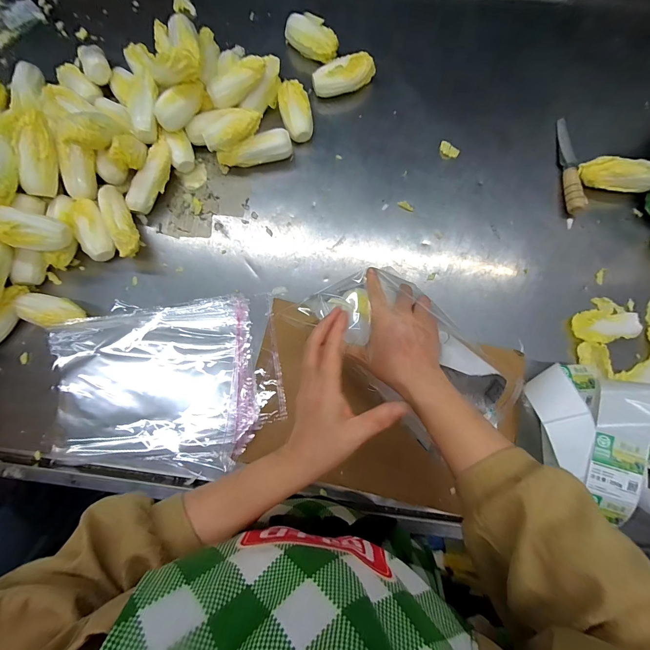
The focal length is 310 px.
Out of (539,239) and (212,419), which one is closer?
(212,419)

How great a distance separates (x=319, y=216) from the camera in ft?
1.886

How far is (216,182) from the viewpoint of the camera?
58.9 cm

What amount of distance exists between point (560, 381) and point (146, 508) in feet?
1.782

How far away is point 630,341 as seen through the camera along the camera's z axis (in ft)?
1.727

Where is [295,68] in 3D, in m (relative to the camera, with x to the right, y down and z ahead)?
(-0.063, -0.546, 0.667)

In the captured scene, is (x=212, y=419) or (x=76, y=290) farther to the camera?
(x=76, y=290)

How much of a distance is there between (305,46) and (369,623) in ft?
2.750

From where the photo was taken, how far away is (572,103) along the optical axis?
0.611m

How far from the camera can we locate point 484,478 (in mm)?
261

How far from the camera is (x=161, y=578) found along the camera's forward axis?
8.39 inches

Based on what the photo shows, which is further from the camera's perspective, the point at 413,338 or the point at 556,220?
the point at 556,220

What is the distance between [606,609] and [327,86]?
0.753m

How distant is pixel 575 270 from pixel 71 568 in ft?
2.485

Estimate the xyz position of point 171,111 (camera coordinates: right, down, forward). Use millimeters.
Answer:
(-264, -365, 537)

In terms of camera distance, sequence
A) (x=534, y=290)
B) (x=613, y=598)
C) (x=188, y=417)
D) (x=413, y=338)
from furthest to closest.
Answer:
(x=534, y=290) → (x=188, y=417) → (x=413, y=338) → (x=613, y=598)

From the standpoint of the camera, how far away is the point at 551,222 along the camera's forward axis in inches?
22.37

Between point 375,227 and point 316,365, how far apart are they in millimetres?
363

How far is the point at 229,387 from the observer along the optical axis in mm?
514

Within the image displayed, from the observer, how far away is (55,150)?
0.516 metres

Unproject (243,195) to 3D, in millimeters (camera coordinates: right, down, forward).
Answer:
(-152, -241, 582)

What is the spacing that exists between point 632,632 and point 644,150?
0.778 metres

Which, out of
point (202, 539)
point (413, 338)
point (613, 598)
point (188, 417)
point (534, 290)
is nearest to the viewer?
point (613, 598)
